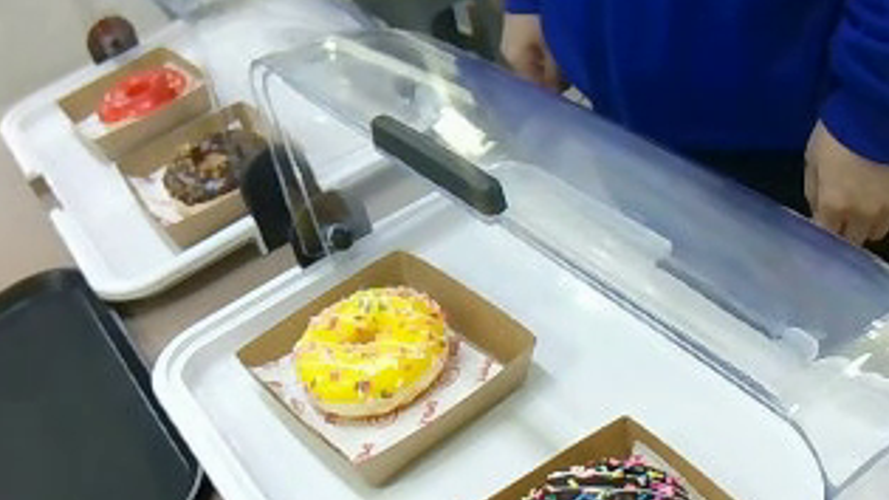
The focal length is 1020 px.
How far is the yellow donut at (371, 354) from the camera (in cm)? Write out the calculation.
Actual size ≈ 9.1 cm
Edge pixels: (302, 387), (444, 316)
Size in pixels = √((444 - 302)² + (387 - 316)²) = 159 px
Depth = focal length · actual size / size in pixels = 1020 · 9.1 / 159 = 58.4 cm
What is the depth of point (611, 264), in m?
0.370
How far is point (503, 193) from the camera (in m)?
0.398
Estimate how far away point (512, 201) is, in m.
0.409
